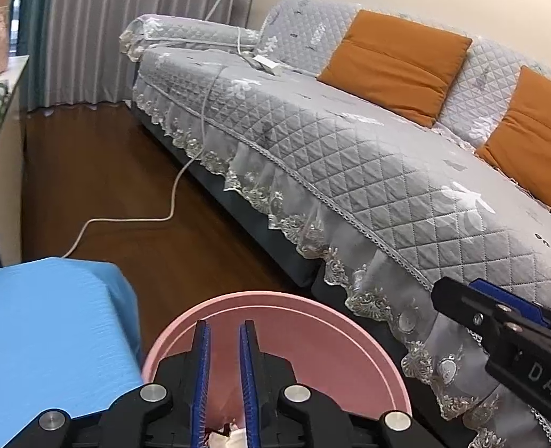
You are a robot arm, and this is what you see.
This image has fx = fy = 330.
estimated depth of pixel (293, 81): 0.98 m.
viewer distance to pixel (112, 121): 1.51 m.
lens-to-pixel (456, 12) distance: 0.94 m.
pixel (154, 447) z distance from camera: 0.05 m.
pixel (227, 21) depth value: 1.85 m.
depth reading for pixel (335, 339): 0.35 m.
